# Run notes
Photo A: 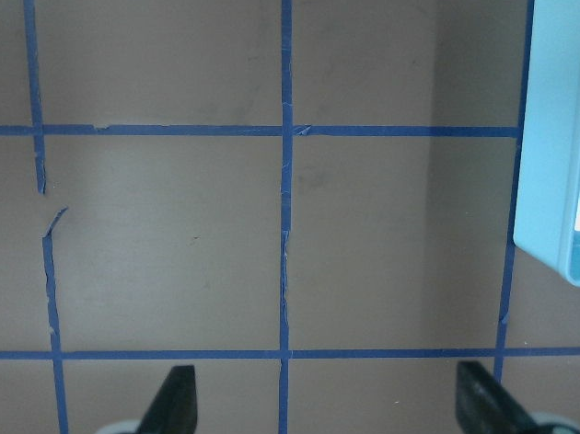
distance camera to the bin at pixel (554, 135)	370 millimeters
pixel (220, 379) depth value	471 millimeters
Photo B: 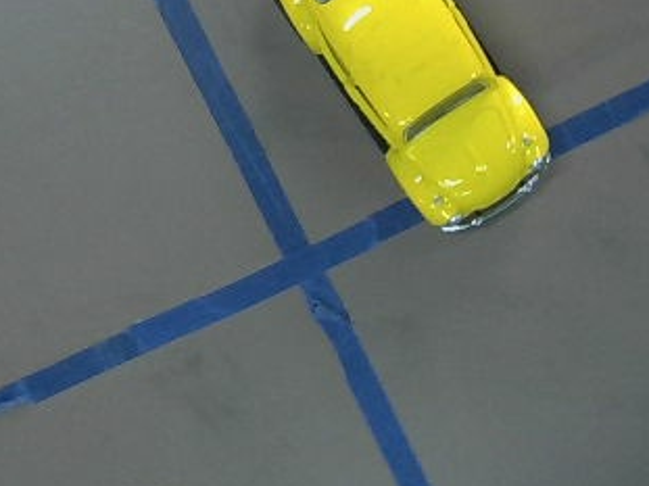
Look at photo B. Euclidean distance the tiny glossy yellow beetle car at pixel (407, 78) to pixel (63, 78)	115 millimeters
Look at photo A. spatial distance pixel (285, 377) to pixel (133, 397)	171 millimeters
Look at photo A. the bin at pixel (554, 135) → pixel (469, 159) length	80 millimeters
